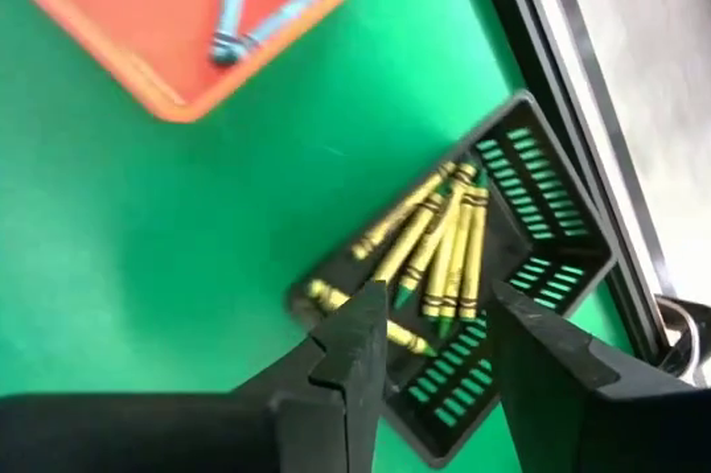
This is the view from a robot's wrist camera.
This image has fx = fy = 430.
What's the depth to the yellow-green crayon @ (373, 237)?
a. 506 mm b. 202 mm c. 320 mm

b

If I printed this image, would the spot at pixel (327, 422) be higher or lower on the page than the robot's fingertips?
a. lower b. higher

a

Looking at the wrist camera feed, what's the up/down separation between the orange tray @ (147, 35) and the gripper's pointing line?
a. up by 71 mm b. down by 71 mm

a

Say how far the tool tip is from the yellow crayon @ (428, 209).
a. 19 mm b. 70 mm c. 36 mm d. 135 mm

d

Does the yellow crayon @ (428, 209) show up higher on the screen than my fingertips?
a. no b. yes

b

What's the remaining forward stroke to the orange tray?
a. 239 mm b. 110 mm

b

